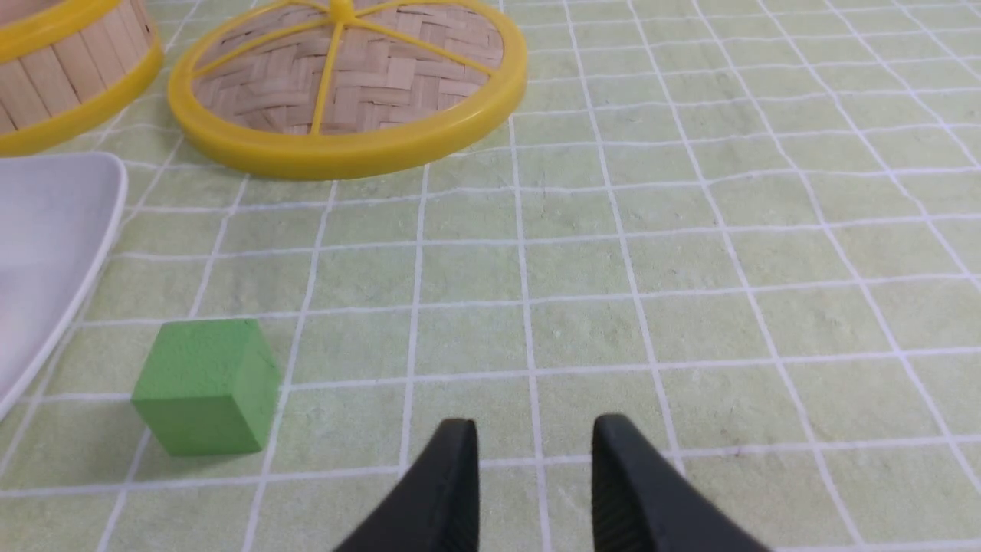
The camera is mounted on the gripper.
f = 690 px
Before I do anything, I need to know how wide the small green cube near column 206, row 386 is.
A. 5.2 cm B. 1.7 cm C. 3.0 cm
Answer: A.
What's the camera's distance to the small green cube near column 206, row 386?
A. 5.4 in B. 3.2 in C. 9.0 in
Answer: C.
